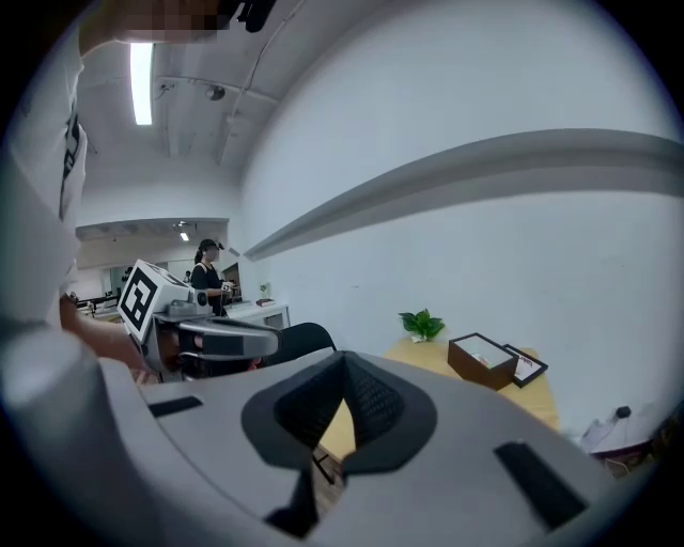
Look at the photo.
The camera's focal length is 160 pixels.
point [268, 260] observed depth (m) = 2.0
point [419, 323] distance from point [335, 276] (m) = 0.7
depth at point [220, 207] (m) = 2.3
